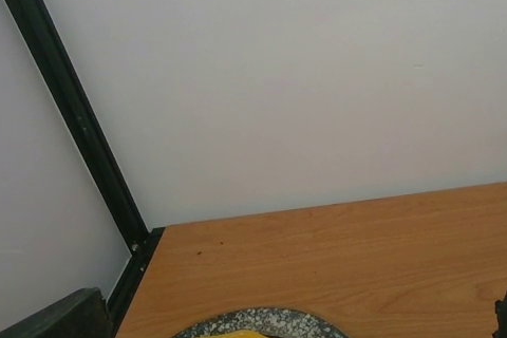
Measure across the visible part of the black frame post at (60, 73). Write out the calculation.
Actual size ≈ 4.0 cm
Edge pixels: (45, 81), (73, 67)
Apparent size = √((73 - 45)² + (81 - 67)²) = 31 px
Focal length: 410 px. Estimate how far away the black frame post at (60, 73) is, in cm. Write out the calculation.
Depth = focal length · actual size / apparent size = 410 · 4.0 / 31 = 52.9 cm
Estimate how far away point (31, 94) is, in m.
0.518
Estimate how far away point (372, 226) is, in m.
0.576
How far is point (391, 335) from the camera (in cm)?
42.3
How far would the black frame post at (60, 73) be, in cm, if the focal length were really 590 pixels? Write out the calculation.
Depth = focal length · actual size / apparent size = 590 · 4.0 / 31 = 76.1 cm
